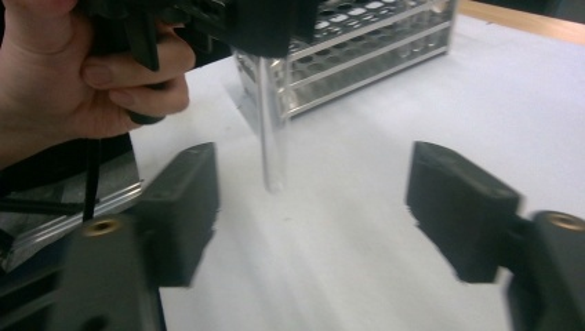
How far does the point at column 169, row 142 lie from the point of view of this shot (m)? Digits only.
0.341
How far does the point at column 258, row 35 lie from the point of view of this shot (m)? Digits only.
0.100
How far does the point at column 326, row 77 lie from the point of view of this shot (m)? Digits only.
0.323
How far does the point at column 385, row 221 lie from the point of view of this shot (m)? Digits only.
0.222
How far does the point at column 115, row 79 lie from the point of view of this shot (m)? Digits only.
0.168
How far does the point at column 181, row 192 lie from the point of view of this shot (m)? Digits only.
0.074
